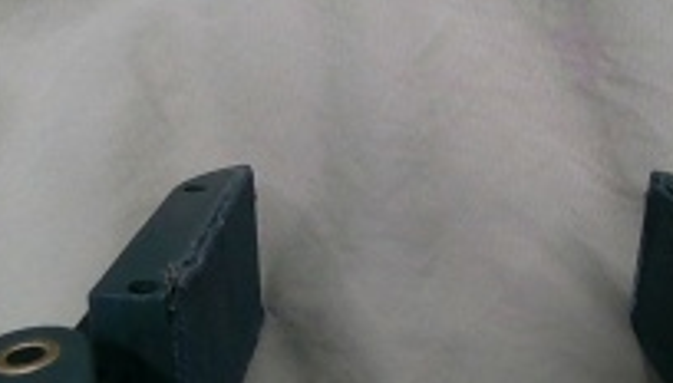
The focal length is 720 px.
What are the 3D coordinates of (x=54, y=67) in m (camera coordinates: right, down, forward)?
(-0.053, -0.024, 0.141)

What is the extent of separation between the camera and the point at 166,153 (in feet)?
0.418

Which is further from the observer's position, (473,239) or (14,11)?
(14,11)

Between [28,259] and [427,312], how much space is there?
0.065m

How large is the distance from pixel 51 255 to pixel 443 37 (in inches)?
3.03

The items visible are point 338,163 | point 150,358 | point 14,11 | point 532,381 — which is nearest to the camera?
point 150,358

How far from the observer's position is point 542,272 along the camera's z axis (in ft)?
0.371

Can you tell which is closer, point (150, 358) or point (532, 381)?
point (150, 358)

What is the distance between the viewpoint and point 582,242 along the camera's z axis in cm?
11.5

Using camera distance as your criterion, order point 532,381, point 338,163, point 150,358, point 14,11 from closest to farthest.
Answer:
point 150,358
point 532,381
point 338,163
point 14,11

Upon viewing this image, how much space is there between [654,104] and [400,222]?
2.00 inches

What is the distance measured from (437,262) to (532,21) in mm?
50

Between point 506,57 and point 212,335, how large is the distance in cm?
7.7

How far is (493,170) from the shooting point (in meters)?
0.122

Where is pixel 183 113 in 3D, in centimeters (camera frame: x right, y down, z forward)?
(-2.7, -1.4, 13.1)

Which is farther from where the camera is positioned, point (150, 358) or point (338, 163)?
point (338, 163)

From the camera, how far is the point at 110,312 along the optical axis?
0.071m

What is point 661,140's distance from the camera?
0.123 meters

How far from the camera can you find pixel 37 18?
148 millimetres

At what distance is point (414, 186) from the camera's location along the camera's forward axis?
122 millimetres

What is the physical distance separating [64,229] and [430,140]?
6.3cm

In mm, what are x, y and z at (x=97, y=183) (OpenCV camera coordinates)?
(-40, -1, 125)

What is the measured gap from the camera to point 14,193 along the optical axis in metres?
0.126
